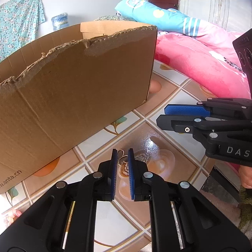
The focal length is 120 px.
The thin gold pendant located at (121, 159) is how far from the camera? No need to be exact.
The depth is 0.13 m.
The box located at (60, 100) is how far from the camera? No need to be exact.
The depth is 0.08 m.
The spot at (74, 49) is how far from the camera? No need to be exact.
The depth is 0.06 m.
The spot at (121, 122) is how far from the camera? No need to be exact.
The depth is 0.16 m.
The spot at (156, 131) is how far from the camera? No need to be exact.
The depth is 0.15 m.
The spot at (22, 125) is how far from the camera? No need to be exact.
The depth is 0.07 m.
